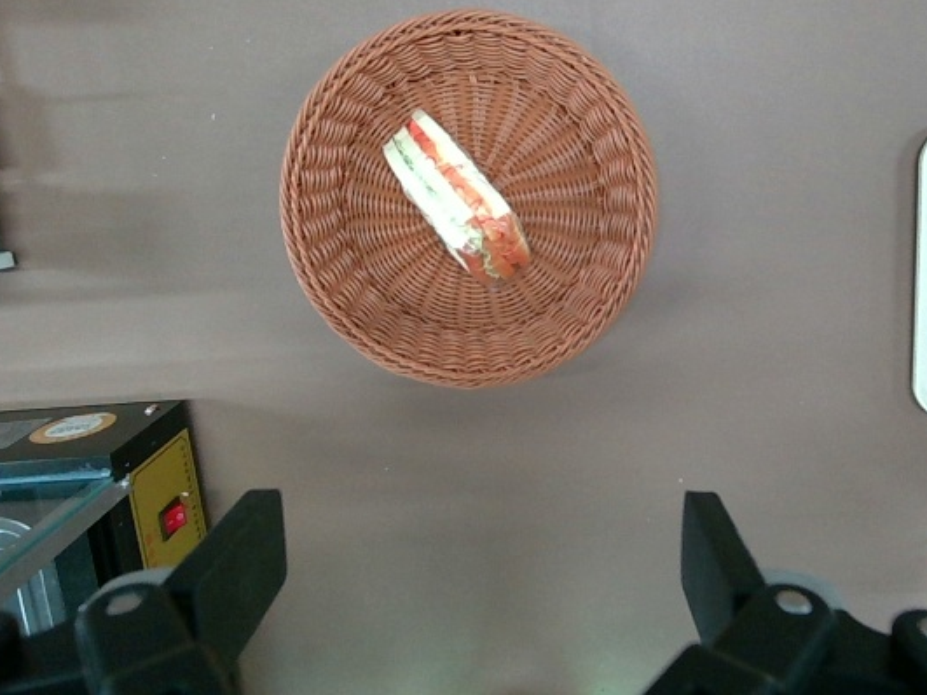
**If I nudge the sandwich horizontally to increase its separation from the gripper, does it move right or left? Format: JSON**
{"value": "left"}

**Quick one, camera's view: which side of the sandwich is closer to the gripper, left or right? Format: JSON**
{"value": "right"}

